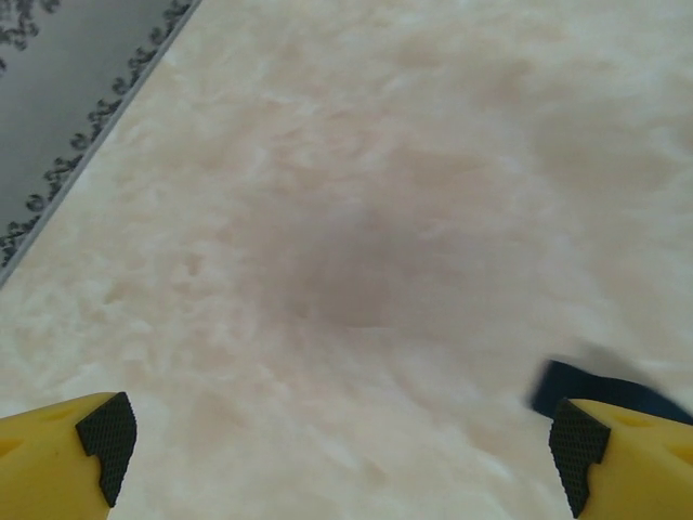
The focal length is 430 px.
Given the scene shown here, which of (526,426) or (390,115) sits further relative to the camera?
(390,115)

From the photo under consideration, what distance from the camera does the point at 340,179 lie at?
0.251 meters

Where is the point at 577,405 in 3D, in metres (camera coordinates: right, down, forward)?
(0.048, 0.029, 0.086)

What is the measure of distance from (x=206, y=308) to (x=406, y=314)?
0.109 meters

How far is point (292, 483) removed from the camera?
0.643 feet

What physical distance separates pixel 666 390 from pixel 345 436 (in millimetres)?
145

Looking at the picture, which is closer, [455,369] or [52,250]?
[455,369]

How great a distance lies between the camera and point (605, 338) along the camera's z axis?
0.652 ft

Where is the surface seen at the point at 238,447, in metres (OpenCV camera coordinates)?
(-0.049, 0.089, 0.205)

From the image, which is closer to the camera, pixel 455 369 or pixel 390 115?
pixel 455 369

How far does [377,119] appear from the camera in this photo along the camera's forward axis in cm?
26.3

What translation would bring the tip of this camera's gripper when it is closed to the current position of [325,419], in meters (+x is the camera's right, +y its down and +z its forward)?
(-0.008, 0.041, 0.111)

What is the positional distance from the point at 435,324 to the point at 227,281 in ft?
0.377

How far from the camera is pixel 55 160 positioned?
0.323 m

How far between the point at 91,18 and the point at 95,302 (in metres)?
0.215

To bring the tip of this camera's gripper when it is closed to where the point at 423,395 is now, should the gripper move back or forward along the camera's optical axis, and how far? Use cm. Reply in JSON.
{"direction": "forward", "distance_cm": 10.7}

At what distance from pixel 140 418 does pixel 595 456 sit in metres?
0.208

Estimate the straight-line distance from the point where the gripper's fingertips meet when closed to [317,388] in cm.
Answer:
12.0

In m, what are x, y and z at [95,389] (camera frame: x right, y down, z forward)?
(-0.130, 0.067, 0.226)

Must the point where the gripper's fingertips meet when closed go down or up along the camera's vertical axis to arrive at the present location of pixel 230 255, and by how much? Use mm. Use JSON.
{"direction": "up", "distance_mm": 39}

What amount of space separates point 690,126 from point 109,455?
303 millimetres

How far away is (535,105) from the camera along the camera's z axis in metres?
0.250

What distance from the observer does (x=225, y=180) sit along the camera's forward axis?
263 mm

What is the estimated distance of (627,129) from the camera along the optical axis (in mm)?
236

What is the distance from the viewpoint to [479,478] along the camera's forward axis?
0.610ft
